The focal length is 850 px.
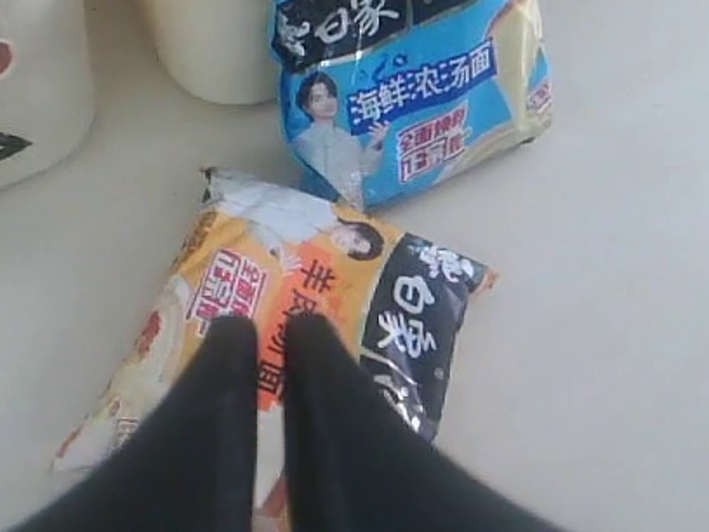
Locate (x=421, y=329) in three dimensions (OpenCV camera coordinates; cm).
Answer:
(3.0, 2.8, 39.3)

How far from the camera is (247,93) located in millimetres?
460

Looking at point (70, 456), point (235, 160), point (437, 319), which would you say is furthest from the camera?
point (235, 160)

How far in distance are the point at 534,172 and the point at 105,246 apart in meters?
0.236

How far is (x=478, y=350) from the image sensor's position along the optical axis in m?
0.434

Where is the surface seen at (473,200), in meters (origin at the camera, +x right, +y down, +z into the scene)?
(0.064, -0.036, 0.470)

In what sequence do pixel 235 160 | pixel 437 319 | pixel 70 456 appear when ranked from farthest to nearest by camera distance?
pixel 235 160
pixel 437 319
pixel 70 456

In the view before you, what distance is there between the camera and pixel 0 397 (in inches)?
15.35

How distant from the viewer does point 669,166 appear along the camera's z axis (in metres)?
0.496

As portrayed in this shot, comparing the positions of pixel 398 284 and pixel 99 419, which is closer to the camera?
pixel 99 419

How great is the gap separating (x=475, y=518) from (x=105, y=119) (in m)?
0.430

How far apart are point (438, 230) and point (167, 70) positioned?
0.176 metres

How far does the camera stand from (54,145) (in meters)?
0.426

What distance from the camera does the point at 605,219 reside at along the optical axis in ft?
1.557

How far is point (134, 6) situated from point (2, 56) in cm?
15.1

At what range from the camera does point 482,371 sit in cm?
42.9

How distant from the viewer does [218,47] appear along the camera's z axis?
0.419m

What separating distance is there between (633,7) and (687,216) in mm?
150

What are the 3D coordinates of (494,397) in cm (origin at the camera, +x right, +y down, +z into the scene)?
(6.5, 6.1, 42.4)

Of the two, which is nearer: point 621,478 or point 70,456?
point 70,456

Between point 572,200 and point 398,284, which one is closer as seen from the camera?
point 398,284

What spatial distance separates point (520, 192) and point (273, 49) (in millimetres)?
168

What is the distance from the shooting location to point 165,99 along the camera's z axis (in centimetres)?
47.4
